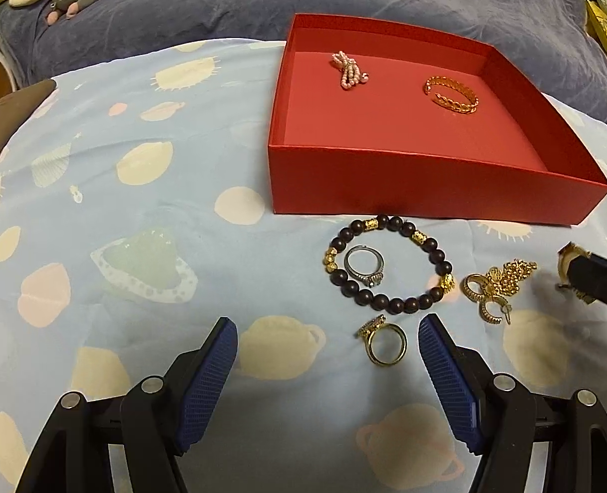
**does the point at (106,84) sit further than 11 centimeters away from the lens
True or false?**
True

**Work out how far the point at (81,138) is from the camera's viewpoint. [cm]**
21.3 centimeters

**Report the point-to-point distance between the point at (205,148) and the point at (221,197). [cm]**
5.0 centimeters

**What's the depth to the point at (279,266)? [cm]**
15.9 centimeters

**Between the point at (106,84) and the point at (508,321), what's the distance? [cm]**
43.0 centimeters

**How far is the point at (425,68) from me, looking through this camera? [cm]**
29.6 centimeters

